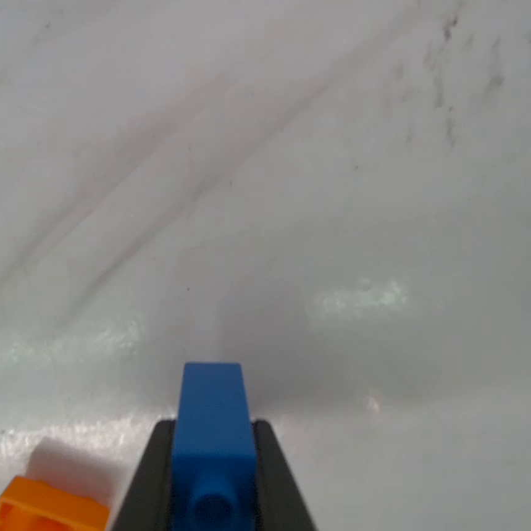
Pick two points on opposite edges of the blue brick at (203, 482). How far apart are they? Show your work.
Actual span ~ 1.5 cm
Endpoints: (172, 482), (253, 483)
Span in pixels = sqrt((253 - 172)**2 + (483 - 482)**2) = 81 px
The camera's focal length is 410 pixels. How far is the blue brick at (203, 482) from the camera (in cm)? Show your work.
Depth = focal length * actual span / span in pixels = 410 * 1.5 / 81 = 7.6 cm
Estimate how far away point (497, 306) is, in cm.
12.9
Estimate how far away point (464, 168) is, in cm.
12.7
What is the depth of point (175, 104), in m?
0.128
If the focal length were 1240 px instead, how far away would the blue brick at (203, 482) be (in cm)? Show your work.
Depth = focal length * actual span / span in pixels = 1240 * 1.5 / 81 = 23.0 cm
